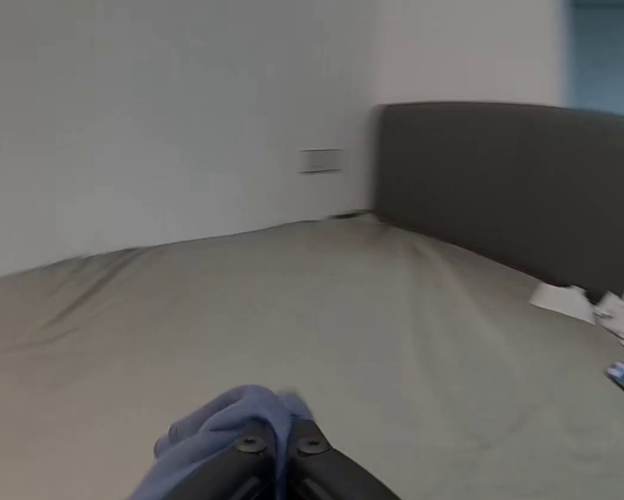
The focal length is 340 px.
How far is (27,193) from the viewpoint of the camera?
85.4 cm

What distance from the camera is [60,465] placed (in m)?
0.32

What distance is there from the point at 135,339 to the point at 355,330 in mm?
466

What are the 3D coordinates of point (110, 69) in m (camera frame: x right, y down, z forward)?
(-0.659, -0.619, 0.909)

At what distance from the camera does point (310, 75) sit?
1.32 m

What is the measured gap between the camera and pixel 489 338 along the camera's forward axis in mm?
610

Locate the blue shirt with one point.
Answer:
(240,418)

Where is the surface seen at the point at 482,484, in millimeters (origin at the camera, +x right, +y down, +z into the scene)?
(214, 279, 317)

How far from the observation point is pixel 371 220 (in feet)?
4.70

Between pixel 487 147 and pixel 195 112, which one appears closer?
pixel 487 147

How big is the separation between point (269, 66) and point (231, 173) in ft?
1.50

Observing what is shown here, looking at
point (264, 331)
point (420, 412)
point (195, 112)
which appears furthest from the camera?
point (195, 112)

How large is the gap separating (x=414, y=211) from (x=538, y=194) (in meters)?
0.48

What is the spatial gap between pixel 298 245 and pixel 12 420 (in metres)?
0.98

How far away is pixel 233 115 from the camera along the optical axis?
1.20 meters

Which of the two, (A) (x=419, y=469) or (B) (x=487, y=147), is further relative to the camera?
(B) (x=487, y=147)

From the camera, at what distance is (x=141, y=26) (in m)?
0.92

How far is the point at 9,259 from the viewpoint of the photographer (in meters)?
0.86
